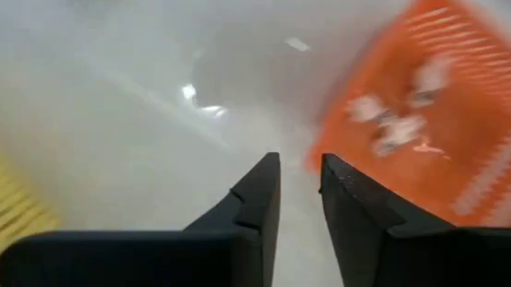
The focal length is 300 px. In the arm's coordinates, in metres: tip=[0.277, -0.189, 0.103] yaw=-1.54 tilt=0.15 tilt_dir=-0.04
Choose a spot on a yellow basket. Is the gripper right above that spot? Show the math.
Yellow basket: at (18, 217)
Spot straight below the gripper: (292, 113)
Gap right in the image: about -0.175 m
Gap up in the image: about -0.060 m
Image right, in the arm's axes = (cos(yaw), sin(yaw)) = (cos(-1.54), sin(-1.54)) = (0.031, -1.000)
Image up, in the arm's axes = (-sin(yaw), cos(yaw)) = (1.000, 0.031)
Move = gap right * image right + gap up * image up = -0.175 * (0.031, -1.000) + (-0.060) * (1.000, 0.031) = (-0.065, 0.173) m
Goal = tip + move = (0.277, -0.189) + (-0.065, 0.173) = (0.212, -0.016) m
Distance to move = sqrt((-0.065)^2 + 0.173^2) = 0.185 m
Lined up (within 0.02 m)? 0.185 >= 0.02, so no
